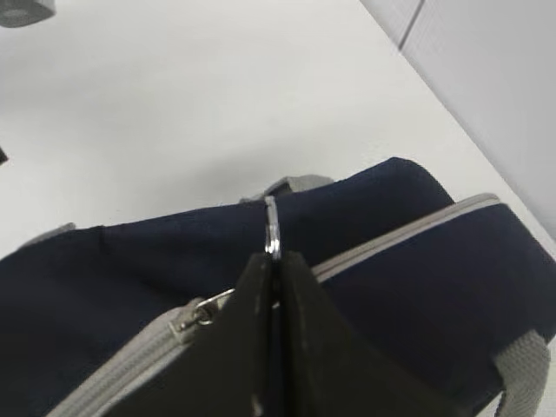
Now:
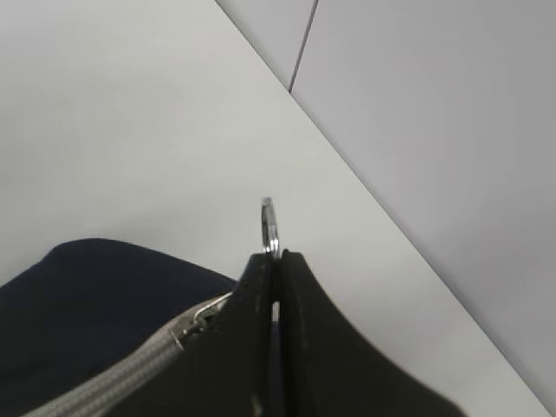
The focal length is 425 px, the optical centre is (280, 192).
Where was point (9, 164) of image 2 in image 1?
[145, 111]
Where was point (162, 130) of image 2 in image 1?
[278, 86]
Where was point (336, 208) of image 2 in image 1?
[448, 169]
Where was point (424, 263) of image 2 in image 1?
[539, 229]
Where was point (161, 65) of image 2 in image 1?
[274, 23]
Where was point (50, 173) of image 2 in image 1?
[181, 121]
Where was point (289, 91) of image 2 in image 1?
[399, 49]
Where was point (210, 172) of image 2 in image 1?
[324, 128]
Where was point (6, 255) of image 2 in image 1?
[148, 192]
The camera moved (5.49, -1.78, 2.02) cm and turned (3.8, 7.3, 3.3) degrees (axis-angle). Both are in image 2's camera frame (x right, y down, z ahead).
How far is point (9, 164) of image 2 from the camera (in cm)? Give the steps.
Match in image 1: (145, 111)
Lens distortion: small
With the camera's turn undone = (145, 111) rotated by (-3.8, -7.3, -3.3) degrees = (80, 146)
Shift in x = 80 - 9 = 71 px
Pixels from centre = 80 - 280 = -200 px
Depth = (focal length * move right - pixels from centre * move ahead) / shift = (425 * 5.49 - (-200) * 2.02) / 71 = (2333.25 - (-404)) / 71 = 2737.25 / 71 = 38.6 cm
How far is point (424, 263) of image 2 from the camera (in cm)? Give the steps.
Match in image 1: (539, 229)
Lens distortion: small
With the camera's turn undone = (539, 229) rotated by (-3.8, -7.3, -3.3) degrees = (473, 242)
Shift in x = 473 - 424 = 49 px
Pixels from centre = 473 - 280 = 193 px
Depth = (focal length * move right - pixels from centre * move ahead) / shift = (425 * 5.49 - 193 * 2.02) / 49 = (2333.25 - 389.86) / 49 = 1943.39 / 49 = 39.7 cm
